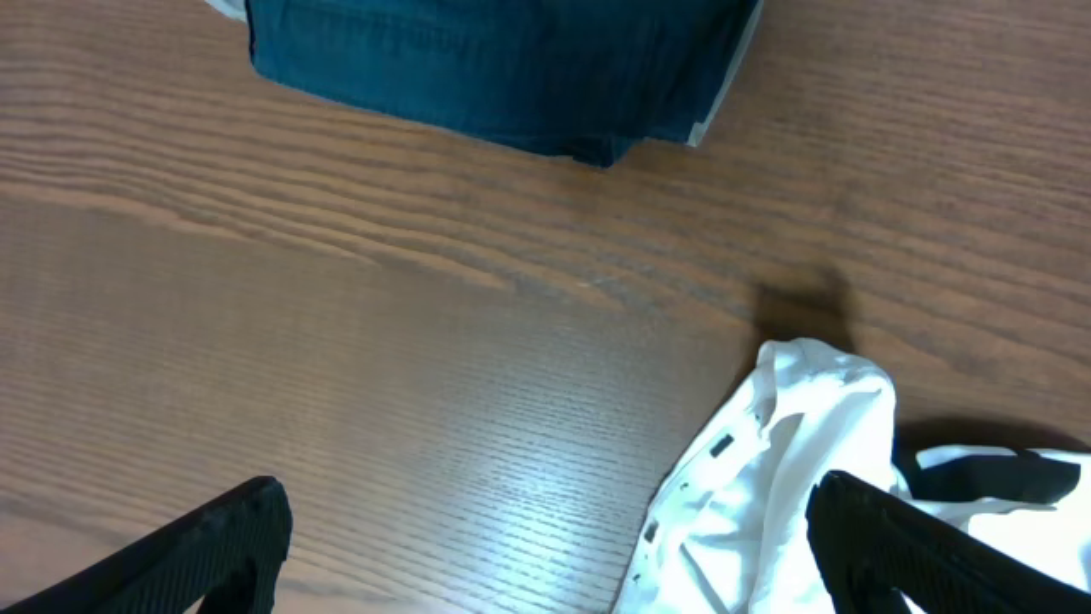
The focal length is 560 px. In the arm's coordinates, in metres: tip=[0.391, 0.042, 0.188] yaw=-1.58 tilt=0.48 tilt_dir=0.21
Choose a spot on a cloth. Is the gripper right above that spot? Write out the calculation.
Cloth: pixel (558, 77)
Going straight down, the gripper lands at: (588, 375)
Offset right in the picture ≈ -0.012 m
Offset up in the picture ≈ 0.130 m
Picture right, in the arm's axes = (cos(yaw), sin(yaw)) = (cos(-1.58), sin(-1.58)) = (-0.009, -1.000)
Picture up, in the arm's axes = (-sin(yaw), cos(yaw)) = (1.000, -0.009)
Move = offset right × picture right + offset up × picture up = -0.012 × (-0.009, -1.000) + 0.130 × (1.000, -0.009) = (0.130, 0.011) m
New position = tip + move = (0.391, 0.042) + (0.130, 0.011) = (0.521, 0.053) m
Distance to move = √(0.130² + 0.011²) = 0.130 m
Lined up (within 0.02 m)? 0.130 ≥ 0.02, so no
